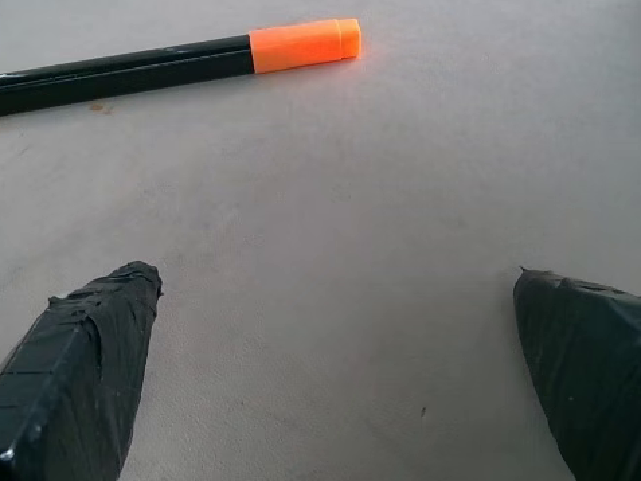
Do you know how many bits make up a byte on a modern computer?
Eight

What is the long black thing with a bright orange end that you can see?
A pen or marker

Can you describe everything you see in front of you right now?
I see a plain grey surface with a few small marks on it. A black pen or marker with a bright orange end lies near the top left, partly out of view. My two gripper fingers, wrapped in black tape, reach in from the lower left and right.

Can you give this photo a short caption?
Orange-tipped black marker beyond an open gripper

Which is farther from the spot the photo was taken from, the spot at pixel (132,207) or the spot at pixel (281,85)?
The spot at pixel (281,85).

